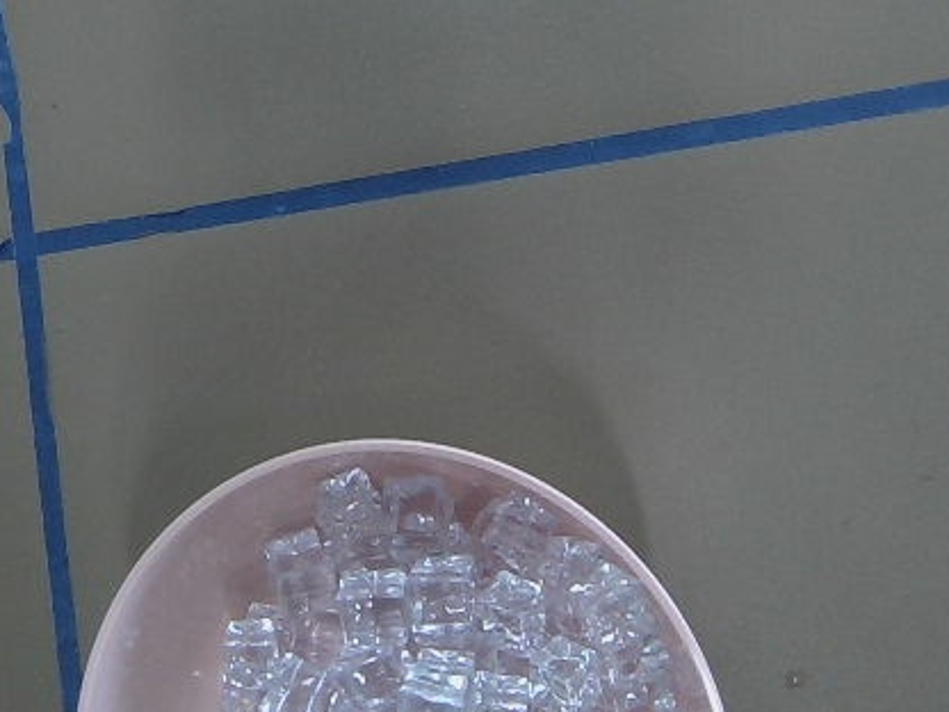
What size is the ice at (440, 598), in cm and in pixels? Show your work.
Actual size ≈ 3.0 cm
Edges: (439, 558), (442, 647)
Size in the image = √((442 − 439)² + (647 − 558)²) = 89 px
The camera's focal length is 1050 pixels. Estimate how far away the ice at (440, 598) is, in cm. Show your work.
Depth = focal length × actual size ÷ size in the image = 1050 × 3.0 ÷ 89 = 35.4 cm
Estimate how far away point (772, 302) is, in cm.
40.2
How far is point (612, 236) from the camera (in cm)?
41.4
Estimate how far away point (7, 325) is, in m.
0.454
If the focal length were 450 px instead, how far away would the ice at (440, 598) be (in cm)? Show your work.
Depth = focal length × actual size ÷ size in the image = 450 × 3.0 ÷ 89 = 15.2 cm
